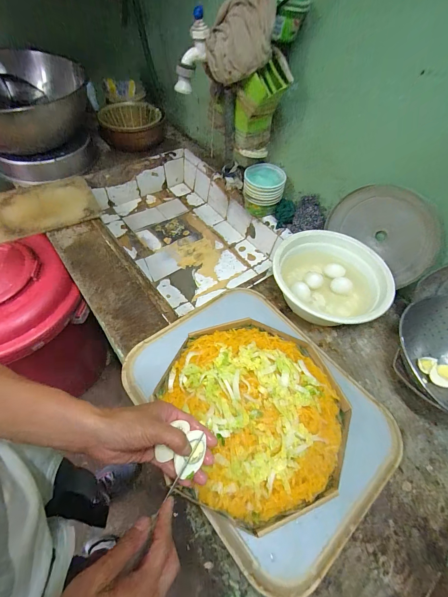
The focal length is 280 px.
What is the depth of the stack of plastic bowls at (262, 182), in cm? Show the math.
Opposite edges: (243, 184), (285, 184)
Actual size ≈ 12.1 cm
Apparent size = 285 - 243 = 42 px
Depth = focal length · actual size / apparent size = 280 · 12.1 / 42 = 80.7 cm
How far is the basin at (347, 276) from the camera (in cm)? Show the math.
Opposite edges: (273, 276), (393, 276)
Actual size ≈ 27.3 cm
Apparent size = 393 - 273 = 120 px
Depth = focal length · actual size / apparent size = 280 · 27.3 / 120 = 63.7 cm
